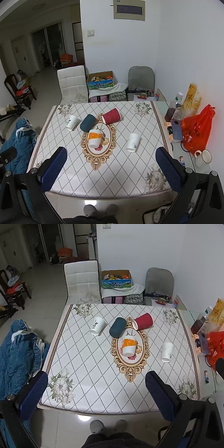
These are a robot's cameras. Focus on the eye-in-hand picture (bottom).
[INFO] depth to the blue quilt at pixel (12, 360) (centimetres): 84.1
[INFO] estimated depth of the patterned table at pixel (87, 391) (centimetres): 49.9
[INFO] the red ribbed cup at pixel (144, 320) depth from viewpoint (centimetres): 63.6
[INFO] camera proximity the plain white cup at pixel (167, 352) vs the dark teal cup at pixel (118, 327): plain white cup
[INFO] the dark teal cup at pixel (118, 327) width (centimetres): 7.1
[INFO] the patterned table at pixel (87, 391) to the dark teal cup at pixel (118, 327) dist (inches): 14.3
